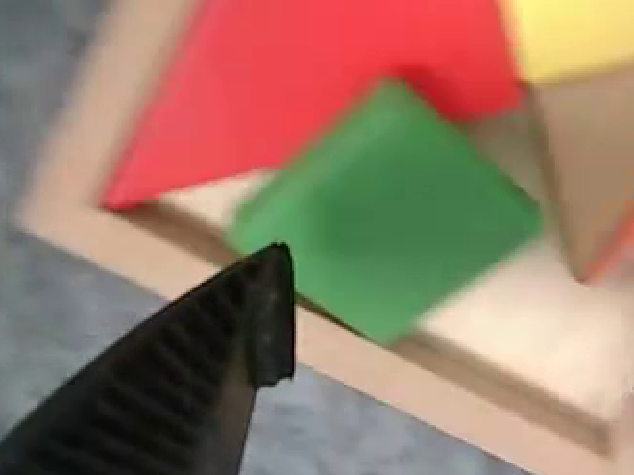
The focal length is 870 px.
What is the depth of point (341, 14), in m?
0.140
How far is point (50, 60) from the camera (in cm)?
14.4
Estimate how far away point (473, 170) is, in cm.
13.9
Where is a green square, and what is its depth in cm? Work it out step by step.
Pixel: (392, 210)
Endpoints: (303, 295), (472, 144)
Size in pixels = sqrt((472 - 303)^2 + (295 - 144)^2) = 227 px
Actual size ≈ 3.9 cm
Depth = focal length * actual size / size in pixels = 870 * 3.9 / 227 = 14.9 cm
